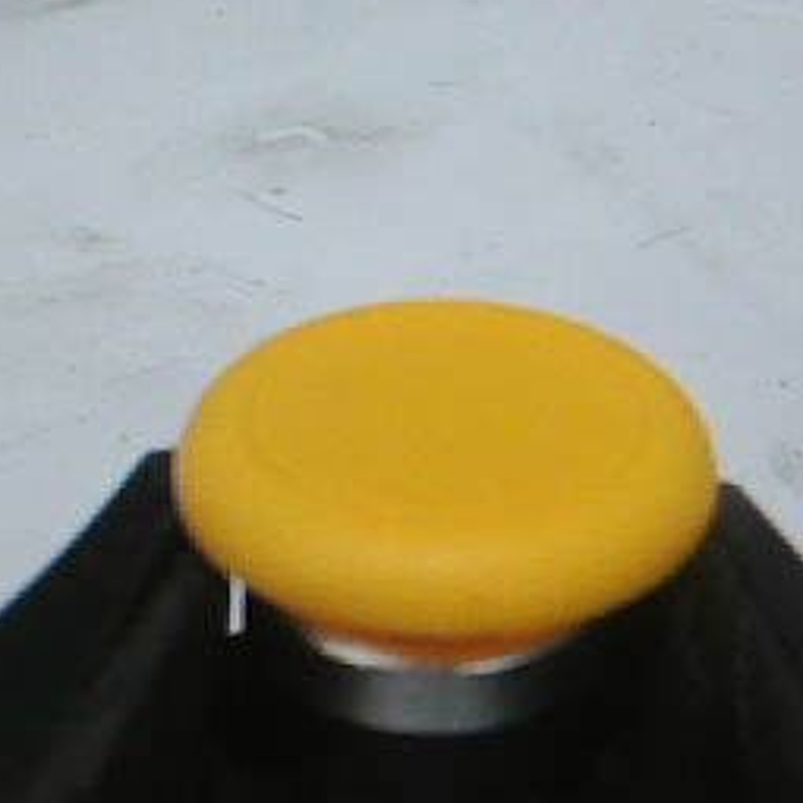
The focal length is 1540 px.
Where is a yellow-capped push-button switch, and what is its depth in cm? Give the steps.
Location: (436, 477)
Edge pixels: (177, 478), (716, 478)
Span in pixels = 716 - 177 = 539 px
Real span ≈ 3.7 cm
Distance from the camera = focal length * real span / span in pixels = 1540 * 3.7 / 539 = 10.6 cm
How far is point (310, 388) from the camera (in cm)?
11.1
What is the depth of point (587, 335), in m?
0.120
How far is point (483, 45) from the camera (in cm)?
29.4
